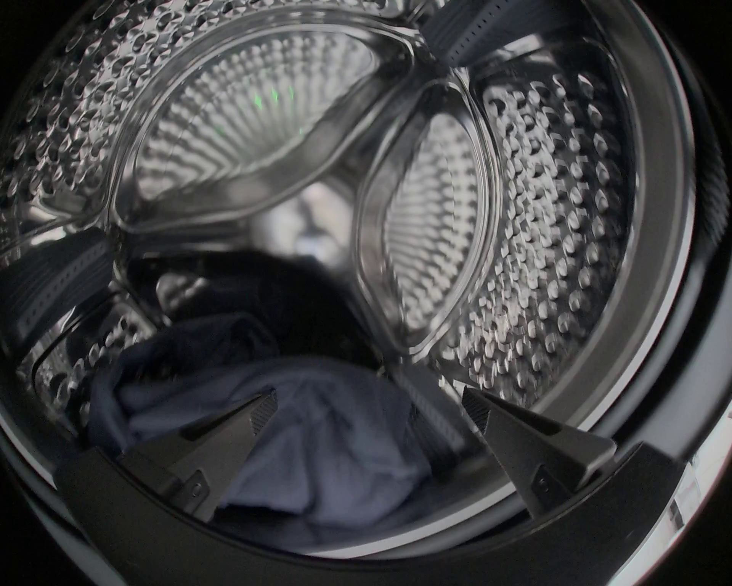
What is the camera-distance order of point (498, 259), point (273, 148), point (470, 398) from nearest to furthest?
point (470, 398) → point (273, 148) → point (498, 259)

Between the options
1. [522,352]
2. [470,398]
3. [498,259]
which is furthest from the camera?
[498,259]

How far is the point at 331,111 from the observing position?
0.135 meters

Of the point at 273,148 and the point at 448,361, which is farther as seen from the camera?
the point at 448,361

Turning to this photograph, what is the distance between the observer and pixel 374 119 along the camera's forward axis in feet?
0.480

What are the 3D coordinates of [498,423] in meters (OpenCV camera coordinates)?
(0.053, 0.052, 0.061)

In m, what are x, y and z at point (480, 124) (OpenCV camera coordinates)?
(0.146, -0.216, 0.182)

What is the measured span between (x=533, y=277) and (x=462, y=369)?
0.162 meters

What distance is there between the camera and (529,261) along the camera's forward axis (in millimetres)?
208

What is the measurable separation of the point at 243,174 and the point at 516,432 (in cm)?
24.4

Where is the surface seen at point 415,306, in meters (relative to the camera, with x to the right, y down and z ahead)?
(0.074, 0.020, 0.293)

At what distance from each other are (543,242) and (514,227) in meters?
0.049

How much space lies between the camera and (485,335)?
252 mm

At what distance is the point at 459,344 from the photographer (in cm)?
28.0

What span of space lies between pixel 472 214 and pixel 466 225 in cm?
1.8

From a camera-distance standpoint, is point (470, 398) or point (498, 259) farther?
point (498, 259)

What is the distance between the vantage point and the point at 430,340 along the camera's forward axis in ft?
1.007

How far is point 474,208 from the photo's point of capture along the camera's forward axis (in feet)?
0.817

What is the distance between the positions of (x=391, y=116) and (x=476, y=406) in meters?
0.235

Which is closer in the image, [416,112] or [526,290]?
[416,112]

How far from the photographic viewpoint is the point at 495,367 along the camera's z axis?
0.743 ft

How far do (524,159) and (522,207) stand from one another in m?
0.062

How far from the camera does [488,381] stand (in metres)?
0.229
